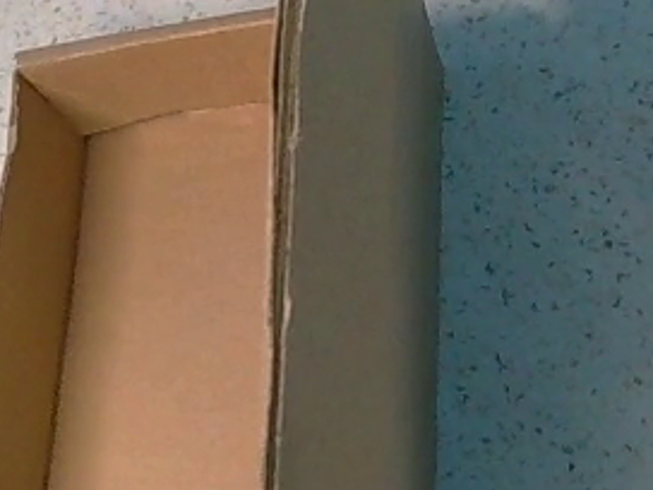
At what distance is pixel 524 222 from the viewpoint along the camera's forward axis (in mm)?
336

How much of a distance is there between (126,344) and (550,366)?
156 millimetres

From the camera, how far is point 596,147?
1.104 feet

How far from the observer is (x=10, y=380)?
1.106 ft

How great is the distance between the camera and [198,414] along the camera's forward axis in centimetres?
33.4

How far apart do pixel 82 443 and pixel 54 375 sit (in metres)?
0.029

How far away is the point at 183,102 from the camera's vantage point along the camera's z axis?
14.67 inches

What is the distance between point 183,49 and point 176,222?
64 mm

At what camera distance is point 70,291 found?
0.367 metres

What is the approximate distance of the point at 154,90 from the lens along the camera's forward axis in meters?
0.368

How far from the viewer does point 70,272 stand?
0.369 m

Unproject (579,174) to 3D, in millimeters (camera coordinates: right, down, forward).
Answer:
(89, -24, 335)

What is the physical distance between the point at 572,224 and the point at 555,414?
0.219ft

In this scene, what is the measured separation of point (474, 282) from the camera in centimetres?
33.4

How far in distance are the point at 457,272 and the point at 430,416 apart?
55 mm

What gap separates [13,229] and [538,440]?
20.4 centimetres

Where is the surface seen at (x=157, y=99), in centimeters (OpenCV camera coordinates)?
(-6.6, -5.6, 37.2)

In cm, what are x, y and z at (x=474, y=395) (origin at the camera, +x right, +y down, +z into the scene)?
(5.1, 5.2, 32.0)
